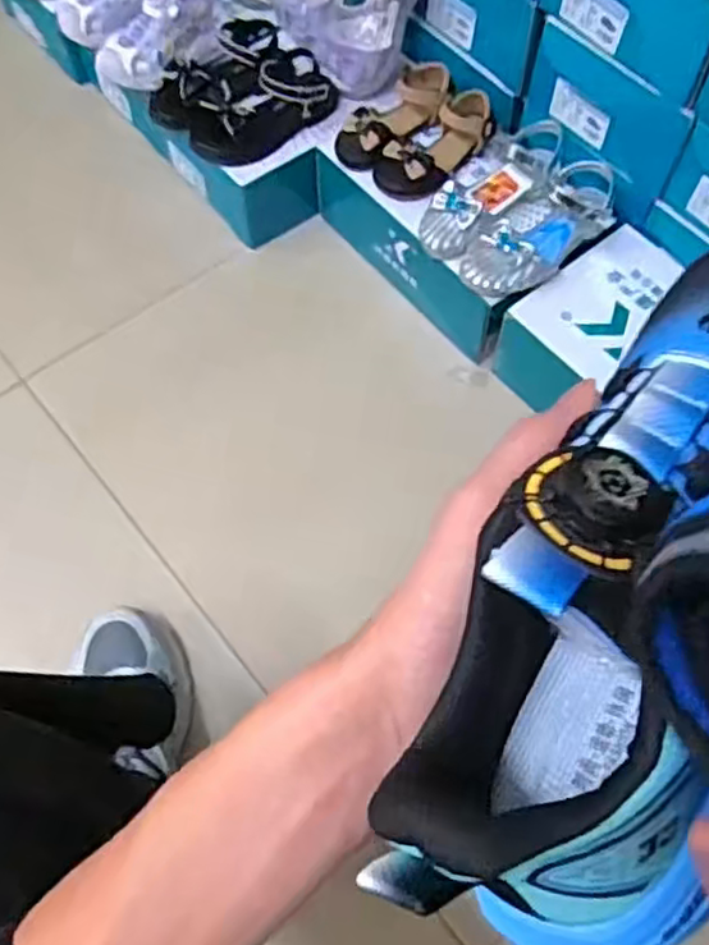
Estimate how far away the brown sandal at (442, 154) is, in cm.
102.8
